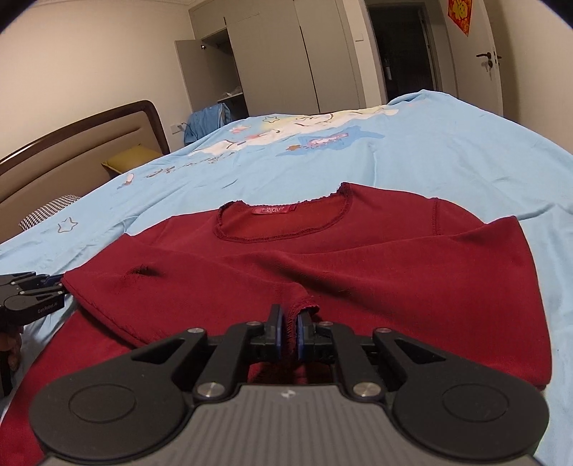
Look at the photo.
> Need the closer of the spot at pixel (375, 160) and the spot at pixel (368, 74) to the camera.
the spot at pixel (375, 160)
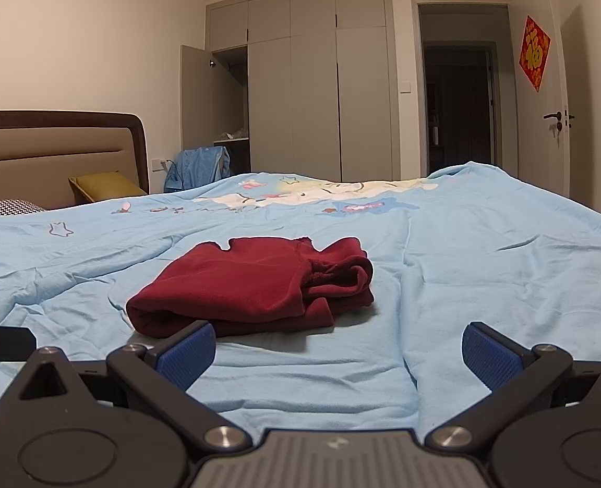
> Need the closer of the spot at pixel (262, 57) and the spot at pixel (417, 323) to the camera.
the spot at pixel (417, 323)
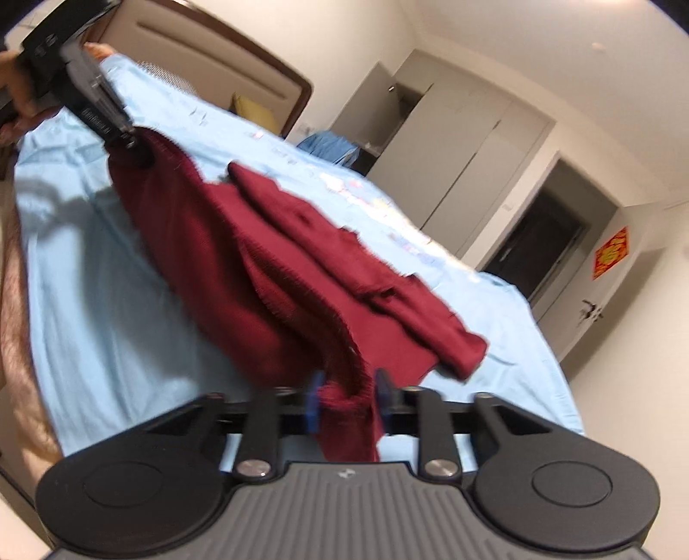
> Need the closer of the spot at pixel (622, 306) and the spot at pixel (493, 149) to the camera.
the spot at pixel (622, 306)
